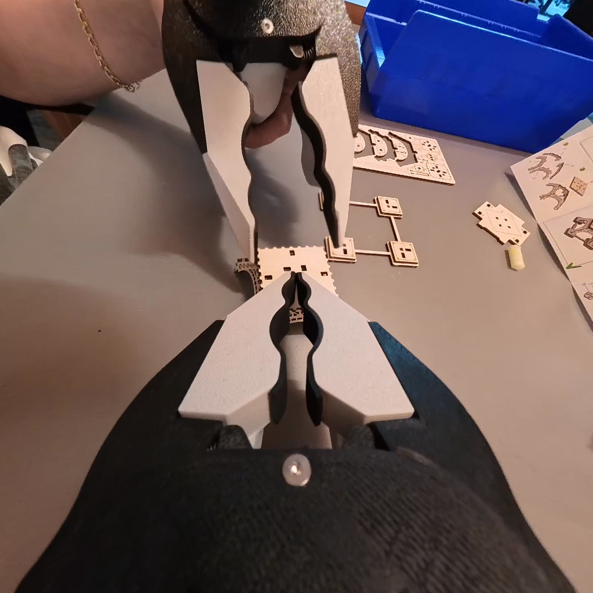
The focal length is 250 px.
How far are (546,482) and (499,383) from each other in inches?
2.35

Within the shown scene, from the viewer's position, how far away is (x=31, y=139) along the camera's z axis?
1.175ft

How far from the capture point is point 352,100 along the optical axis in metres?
0.143

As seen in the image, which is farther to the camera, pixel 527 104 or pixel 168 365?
pixel 527 104

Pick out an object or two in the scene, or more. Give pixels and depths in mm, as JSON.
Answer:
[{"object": "blue bin", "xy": [481, 64], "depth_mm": 279}, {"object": "cross-shaped plate", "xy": [500, 224], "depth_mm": 270}, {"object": "pale peg", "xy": [515, 260], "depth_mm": 242}]

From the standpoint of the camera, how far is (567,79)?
0.286m

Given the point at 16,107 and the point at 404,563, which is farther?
the point at 16,107

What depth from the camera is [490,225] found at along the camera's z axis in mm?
267

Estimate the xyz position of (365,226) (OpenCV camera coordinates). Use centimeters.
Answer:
(6.5, -6.7, 23.6)

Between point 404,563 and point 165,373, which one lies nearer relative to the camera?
point 404,563

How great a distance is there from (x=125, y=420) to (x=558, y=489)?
0.796ft

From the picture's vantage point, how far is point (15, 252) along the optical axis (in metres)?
0.165

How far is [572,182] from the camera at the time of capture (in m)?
0.276

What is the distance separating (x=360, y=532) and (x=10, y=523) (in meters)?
0.162

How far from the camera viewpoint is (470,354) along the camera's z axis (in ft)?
0.624

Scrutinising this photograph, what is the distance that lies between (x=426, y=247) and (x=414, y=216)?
39 millimetres

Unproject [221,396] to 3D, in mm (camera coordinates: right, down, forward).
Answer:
(-20, 27, 68)

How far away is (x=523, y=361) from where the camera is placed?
19.5cm
